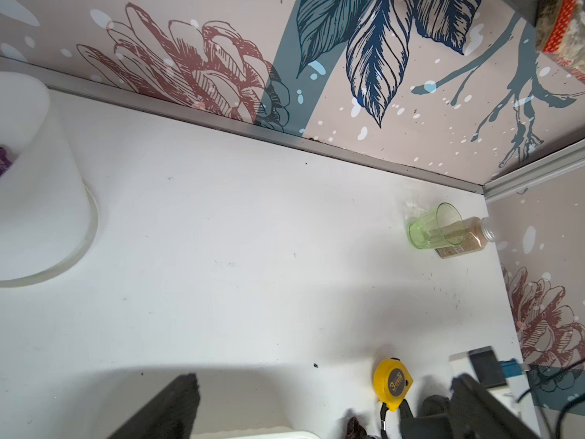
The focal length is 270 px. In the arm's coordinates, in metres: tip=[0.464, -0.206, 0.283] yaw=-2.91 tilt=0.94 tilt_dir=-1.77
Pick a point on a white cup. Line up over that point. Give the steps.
White cup: at (30, 197)
Spot straight below the gripper: (210, 352)
Gap right in the picture ≈ -0.138 m
Gap up in the picture ≈ 0.092 m
Picture right, in the arm's axes = (cos(yaw), sin(yaw)) = (cos(-2.91), sin(-2.91)) = (-0.973, -0.230)
Picture up, in the arm's axes = (-sin(yaw), cos(yaw)) = (0.230, -0.973)
Move = gap right · picture right + gap up · picture up = -0.138 · (-0.973, -0.230) + 0.092 · (0.230, -0.973) = (0.155, -0.058) m
New position = tip + move = (0.464, -0.206) + (0.155, -0.058) = (0.619, -0.264) m
Length of the move = √(0.155² + (-0.058)²) = 0.165 m
Lined up already (within 0.02 m)? 0.165 ≥ 0.02, so no
